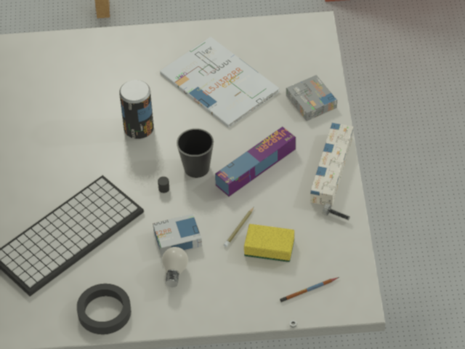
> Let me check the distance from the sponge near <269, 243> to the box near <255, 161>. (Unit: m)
0.21
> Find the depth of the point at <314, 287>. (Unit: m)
2.97
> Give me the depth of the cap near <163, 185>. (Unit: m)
3.12
